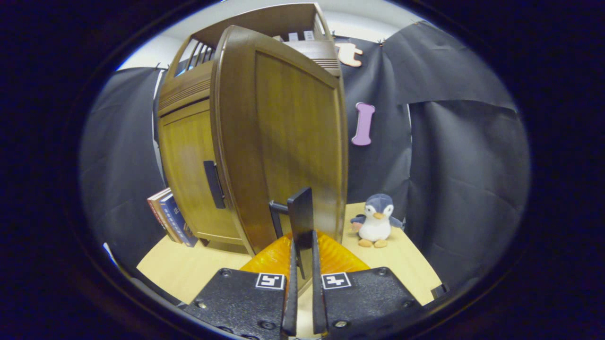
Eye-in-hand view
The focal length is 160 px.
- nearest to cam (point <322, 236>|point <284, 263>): Point <284, 263>.
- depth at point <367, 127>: 819 millimeters.
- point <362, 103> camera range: 770 millimeters.
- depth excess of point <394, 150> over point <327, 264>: 778 millimeters.
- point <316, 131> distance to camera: 232 millimeters.
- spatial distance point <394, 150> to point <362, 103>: 409 millimeters.
